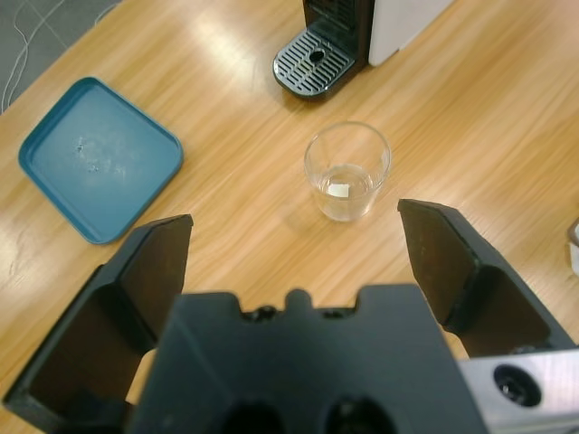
Comparing how far the point at column 335, row 252 and the point at column 94, row 41 are from the camera, the farther is the point at column 94, row 41.
Compared with the point at column 559, row 391, the point at column 402, row 175 is farther from the lens by 25.5 centimeters.
The distance from the camera to the point at column 522, row 319 is 6.4 centimeters.
Looking at the point at column 28, row 299 and the point at column 157, row 23, what sits nearer the lens is the point at column 28, row 299.
The direct distance between the point at column 522, row 319 and the point at column 94, row 41 works out to 62.1 centimeters.
